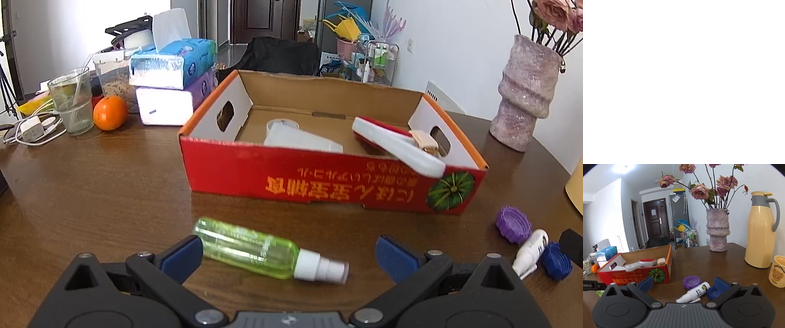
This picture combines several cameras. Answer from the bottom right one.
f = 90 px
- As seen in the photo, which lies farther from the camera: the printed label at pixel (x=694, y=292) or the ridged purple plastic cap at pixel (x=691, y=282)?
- the ridged purple plastic cap
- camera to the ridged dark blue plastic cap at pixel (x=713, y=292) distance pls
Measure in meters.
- approximately 0.221 m
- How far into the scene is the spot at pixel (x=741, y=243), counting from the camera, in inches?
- approximately 25.5 in
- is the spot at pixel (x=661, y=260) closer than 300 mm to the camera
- no
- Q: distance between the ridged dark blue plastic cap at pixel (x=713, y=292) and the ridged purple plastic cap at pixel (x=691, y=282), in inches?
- approximately 3.0 in
